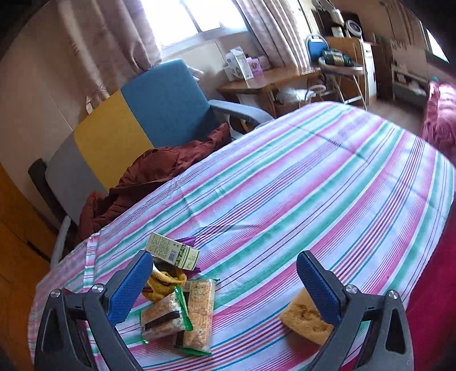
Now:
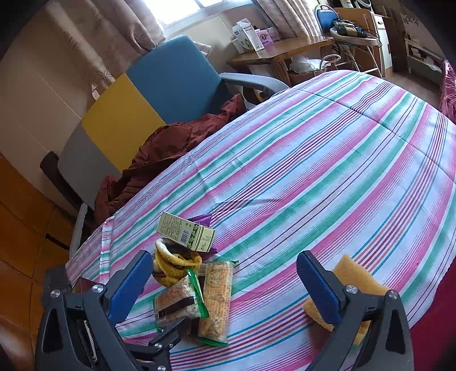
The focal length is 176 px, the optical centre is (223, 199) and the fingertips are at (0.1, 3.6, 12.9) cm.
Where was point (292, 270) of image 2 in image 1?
[269, 287]
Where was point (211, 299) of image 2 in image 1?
[195, 312]
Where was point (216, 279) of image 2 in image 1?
[200, 295]
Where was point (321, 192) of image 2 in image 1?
[296, 219]
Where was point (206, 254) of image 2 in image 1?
[190, 273]
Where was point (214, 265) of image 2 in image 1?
[198, 282]
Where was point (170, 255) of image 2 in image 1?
[158, 272]
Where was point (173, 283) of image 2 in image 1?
[159, 298]
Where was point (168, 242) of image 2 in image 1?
[156, 260]
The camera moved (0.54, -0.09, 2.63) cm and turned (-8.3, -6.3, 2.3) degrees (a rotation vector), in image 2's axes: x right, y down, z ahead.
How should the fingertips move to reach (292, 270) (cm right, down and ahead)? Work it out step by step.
In image 1: (269, 287)
Lens distortion: too large to triangulate
Estimated depth: about 17.2 cm
Right of the camera: about 7.6 cm
Down from the camera: about 7.9 cm
Offset = (right, down, depth) - fingertips = (7.6, 7.9, 17.2) - (0.1, 3.6, 12.9) = (7.5, 4.3, 4.3) cm
Between the fingers? no
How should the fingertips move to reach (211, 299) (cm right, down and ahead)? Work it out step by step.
In image 1: (195, 312)
Lens distortion: too large to triangulate
Estimated depth: about 17.7 cm
Right of the camera: about -1.4 cm
Down from the camera: about 11.4 cm
Offset = (right, down, depth) - fingertips = (-1.4, 11.4, 17.7) - (0.1, 3.6, 12.9) = (-1.5, 7.8, 4.8) cm
Between the fingers? no
